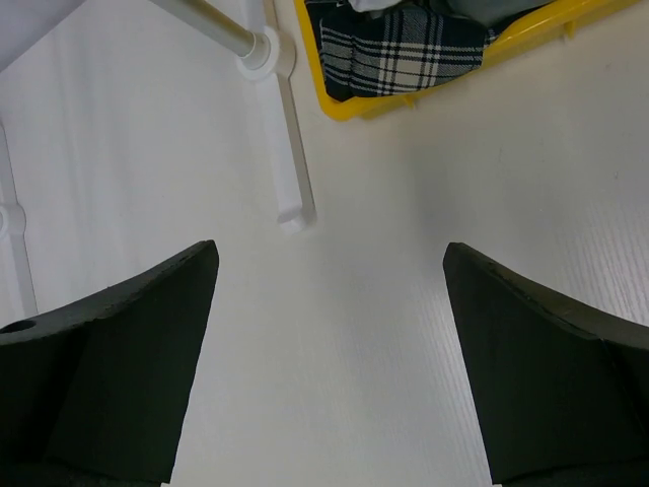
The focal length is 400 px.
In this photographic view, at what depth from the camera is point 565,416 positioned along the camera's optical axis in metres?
0.074

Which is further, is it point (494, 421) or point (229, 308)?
point (229, 308)

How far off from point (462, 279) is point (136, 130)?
0.505 meters

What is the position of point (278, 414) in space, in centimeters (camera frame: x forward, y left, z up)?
(35.7, 4.6, -15.1)

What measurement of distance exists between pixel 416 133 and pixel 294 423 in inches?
10.84

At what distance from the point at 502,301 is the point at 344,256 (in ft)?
0.844

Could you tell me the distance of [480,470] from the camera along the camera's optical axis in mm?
288

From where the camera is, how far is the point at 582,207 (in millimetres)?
279

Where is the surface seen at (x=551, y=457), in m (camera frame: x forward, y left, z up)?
(0.078, -0.044, -0.042)

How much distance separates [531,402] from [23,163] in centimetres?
76.9

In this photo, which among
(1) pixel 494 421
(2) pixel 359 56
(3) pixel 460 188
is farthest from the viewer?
(3) pixel 460 188

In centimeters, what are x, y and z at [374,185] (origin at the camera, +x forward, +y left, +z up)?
(35.1, -4.0, 5.4)

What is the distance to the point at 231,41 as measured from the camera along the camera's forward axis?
13.99 inches

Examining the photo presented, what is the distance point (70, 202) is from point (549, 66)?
1.944ft

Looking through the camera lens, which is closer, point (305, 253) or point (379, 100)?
point (379, 100)

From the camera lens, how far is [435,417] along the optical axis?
305mm

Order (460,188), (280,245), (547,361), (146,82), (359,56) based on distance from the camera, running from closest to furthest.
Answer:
(547,361)
(359,56)
(460,188)
(280,245)
(146,82)

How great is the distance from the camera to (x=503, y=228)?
0.300 meters

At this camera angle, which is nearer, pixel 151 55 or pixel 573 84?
pixel 573 84

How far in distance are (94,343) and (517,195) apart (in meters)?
0.298

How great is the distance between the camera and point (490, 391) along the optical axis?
4.19 inches

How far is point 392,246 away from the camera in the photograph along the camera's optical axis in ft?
1.104

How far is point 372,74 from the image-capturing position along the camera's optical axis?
0.885ft
